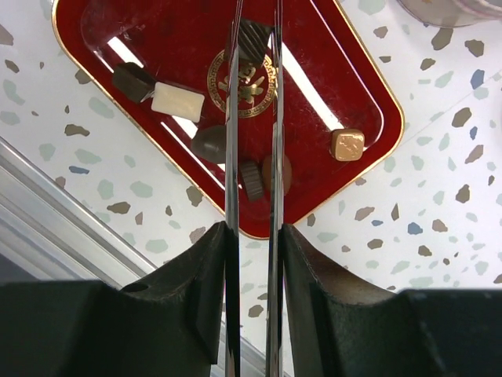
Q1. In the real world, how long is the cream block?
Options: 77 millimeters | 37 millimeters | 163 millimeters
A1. 37 millimeters

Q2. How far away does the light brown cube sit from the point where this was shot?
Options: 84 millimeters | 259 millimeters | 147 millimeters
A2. 259 millimeters

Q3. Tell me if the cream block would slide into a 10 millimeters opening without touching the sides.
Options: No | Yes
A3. No

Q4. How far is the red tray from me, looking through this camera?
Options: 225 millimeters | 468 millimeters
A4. 225 millimeters

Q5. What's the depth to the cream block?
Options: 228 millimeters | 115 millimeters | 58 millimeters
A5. 228 millimeters

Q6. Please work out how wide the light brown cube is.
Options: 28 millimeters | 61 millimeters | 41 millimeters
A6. 28 millimeters

